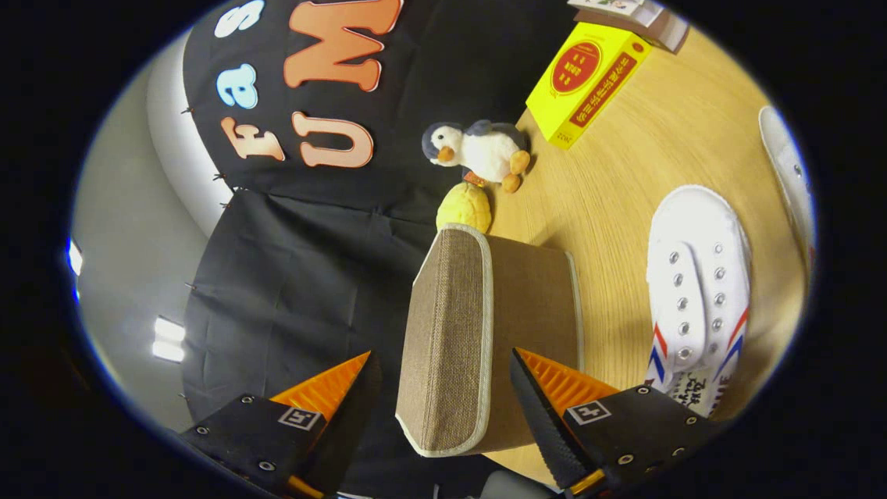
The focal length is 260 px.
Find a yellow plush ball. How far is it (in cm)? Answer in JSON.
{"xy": [464, 207], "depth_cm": 57.3}
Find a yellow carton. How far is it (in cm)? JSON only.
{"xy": [585, 83], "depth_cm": 24.2}
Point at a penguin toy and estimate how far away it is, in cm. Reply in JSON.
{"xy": [480, 149], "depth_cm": 46.7}
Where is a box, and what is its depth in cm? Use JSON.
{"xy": [472, 333], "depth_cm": 21.4}
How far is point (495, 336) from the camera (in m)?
0.22
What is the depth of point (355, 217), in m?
1.20
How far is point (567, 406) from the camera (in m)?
0.07
